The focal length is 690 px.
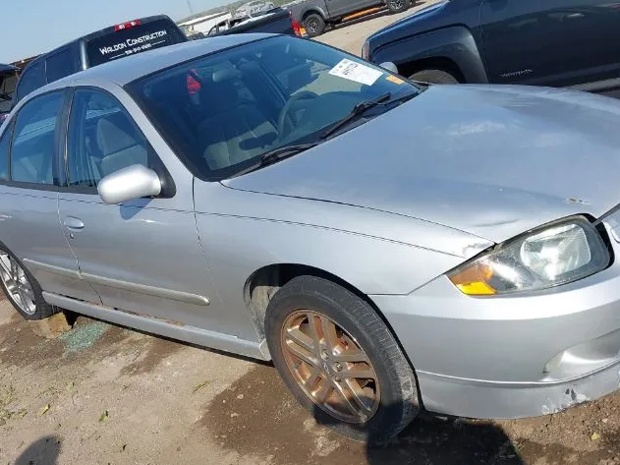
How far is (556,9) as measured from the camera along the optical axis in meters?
4.98

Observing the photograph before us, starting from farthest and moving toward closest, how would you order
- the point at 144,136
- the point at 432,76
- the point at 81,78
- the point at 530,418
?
the point at 432,76
the point at 81,78
the point at 144,136
the point at 530,418

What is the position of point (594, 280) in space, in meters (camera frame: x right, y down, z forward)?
(0.90, 0.15, 2.17)

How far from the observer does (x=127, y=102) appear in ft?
11.0

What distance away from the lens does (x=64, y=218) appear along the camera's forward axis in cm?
377

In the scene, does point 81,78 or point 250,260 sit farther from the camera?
point 81,78

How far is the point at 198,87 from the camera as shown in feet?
11.3

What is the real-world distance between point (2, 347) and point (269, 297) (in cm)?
301

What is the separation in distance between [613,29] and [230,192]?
3357mm

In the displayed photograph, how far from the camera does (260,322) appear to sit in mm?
3027

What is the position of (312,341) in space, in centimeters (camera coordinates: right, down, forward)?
(1, 45, 281)

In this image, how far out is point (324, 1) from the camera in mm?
24296

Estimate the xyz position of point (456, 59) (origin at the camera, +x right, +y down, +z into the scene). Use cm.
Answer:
(118, -139, 555)

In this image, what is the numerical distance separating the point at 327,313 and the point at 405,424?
1.71ft

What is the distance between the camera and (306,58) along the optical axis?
3.84 meters

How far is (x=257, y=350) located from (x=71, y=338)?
232 centimetres

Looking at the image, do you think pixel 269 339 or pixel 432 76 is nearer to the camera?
pixel 269 339

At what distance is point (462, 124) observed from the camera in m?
2.98

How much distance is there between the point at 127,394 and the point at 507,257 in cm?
249

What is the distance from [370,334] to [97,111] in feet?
6.59

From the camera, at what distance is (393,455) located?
9.00ft

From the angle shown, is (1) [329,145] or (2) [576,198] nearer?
(2) [576,198]

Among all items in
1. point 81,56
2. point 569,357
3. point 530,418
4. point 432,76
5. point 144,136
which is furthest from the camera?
point 81,56
